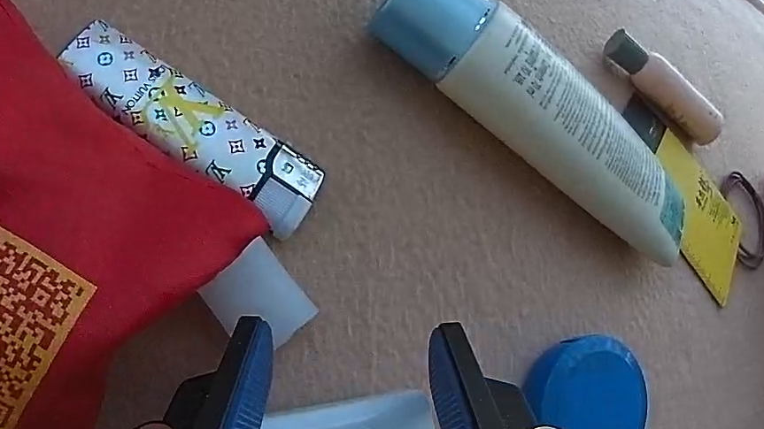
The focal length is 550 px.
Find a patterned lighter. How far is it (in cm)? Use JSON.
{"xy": [189, 126], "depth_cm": 13.7}
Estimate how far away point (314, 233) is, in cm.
15.1
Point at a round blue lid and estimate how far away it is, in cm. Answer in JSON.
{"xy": [586, 397], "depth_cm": 14.8}
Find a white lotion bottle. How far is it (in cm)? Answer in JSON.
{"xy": [534, 100], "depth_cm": 16.2}
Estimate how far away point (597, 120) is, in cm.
16.9
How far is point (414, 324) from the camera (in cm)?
15.2
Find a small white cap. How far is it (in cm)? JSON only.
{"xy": [258, 289], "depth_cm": 12.9}
